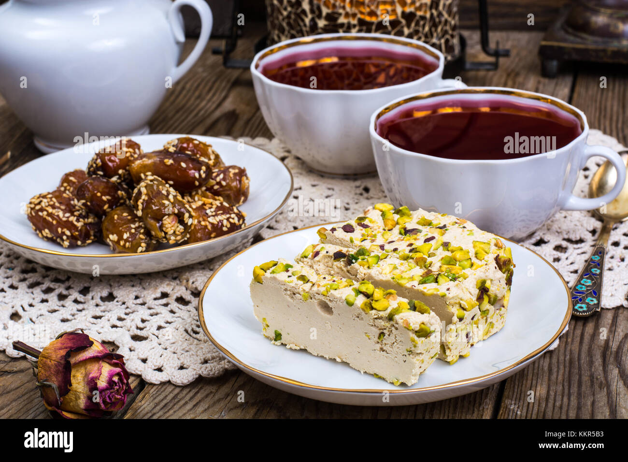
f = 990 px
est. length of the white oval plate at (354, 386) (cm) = 15
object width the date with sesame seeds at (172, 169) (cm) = 2
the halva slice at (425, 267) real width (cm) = 4
